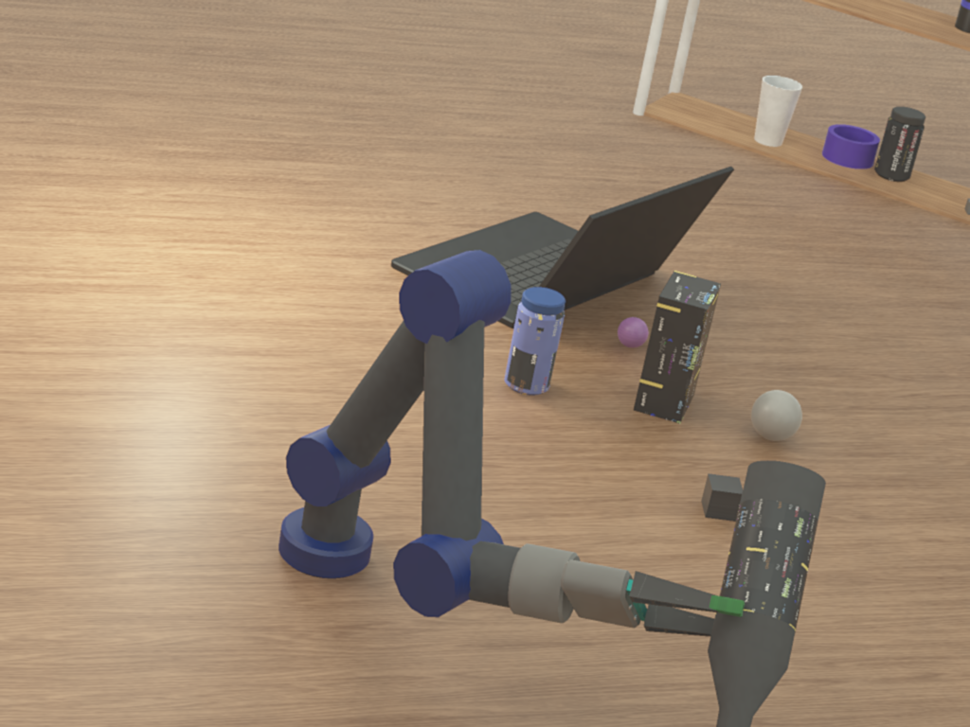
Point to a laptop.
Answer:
(593, 253)

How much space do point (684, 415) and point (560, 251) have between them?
48.0 cm

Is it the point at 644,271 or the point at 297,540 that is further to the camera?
the point at 644,271

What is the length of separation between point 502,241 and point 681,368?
53.2 cm

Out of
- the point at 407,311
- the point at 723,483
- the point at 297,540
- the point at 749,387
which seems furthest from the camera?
the point at 749,387

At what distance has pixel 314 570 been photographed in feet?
7.136

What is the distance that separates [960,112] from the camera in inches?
159.97

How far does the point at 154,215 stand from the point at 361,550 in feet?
3.100

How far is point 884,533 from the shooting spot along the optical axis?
247.8 cm

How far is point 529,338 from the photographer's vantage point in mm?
2604

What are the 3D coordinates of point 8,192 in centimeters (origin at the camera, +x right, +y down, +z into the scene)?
(-69.5, -24.9, 294.1)

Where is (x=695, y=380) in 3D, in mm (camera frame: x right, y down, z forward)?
(281, 22, 2686)

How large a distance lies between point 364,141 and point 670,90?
2.474 feet

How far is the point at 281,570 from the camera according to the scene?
2184mm

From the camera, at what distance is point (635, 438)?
8.494ft

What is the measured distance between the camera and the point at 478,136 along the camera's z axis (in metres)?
3.475

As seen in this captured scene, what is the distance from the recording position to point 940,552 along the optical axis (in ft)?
8.070

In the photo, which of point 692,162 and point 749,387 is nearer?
point 749,387
